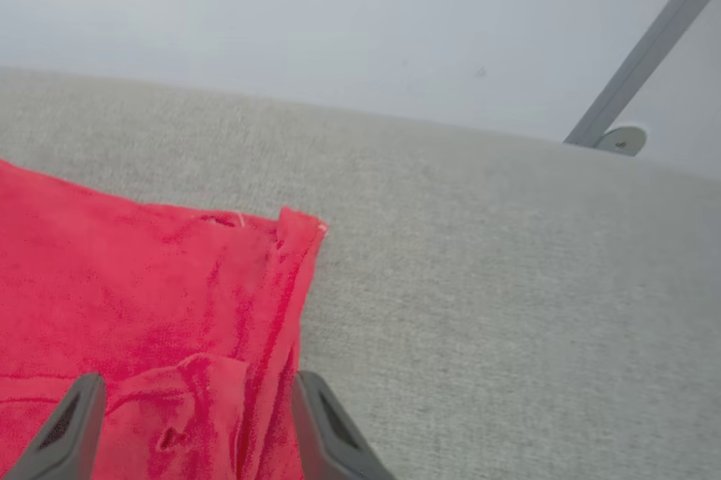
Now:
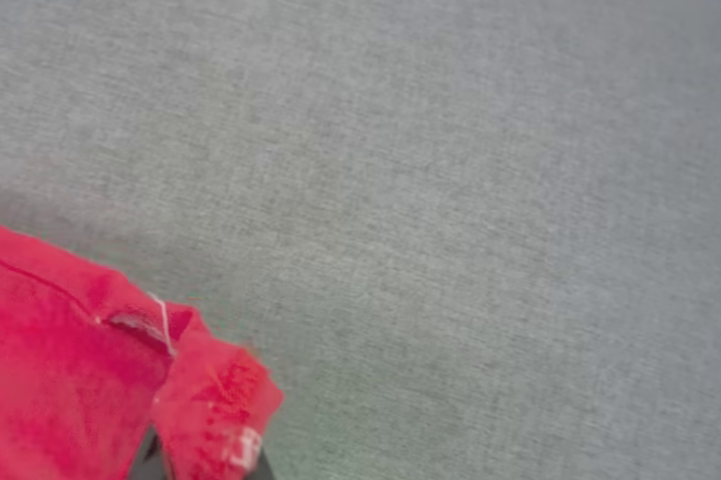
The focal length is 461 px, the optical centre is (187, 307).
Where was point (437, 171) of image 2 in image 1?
[345, 265]
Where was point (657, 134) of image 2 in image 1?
[519, 227]
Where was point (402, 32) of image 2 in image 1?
[303, 176]
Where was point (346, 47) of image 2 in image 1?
[262, 188]
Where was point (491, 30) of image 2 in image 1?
[370, 170]
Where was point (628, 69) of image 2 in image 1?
[483, 186]
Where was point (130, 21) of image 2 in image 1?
[99, 182]
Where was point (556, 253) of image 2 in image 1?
[458, 318]
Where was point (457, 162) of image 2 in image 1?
[361, 257]
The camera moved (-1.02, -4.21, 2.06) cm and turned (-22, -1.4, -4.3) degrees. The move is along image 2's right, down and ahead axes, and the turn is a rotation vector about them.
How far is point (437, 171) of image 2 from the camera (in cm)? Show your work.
In image 1: (345, 265)
Lens distortion: small
Corrected for the turn = (345, 265) rotated by (22, 1.4, 4.3) degrees = (387, 84)
Parallax in y = 84 - 171 = -87 px
Pixels from centre = 84 - 307 = -223 px
Depth = (focal length * move down - pixels from centre * move ahead) / parallax = (461 * (-4.21) - (-223) * 2.06) / (-87) = (-1940.81 - (-459.38)) / (-87) = -1481.43 / (-87) = 17.0 cm
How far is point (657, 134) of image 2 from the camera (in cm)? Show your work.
In image 1: (519, 227)
Lens distortion: too large to triangulate
Depth ~ 18.1 cm
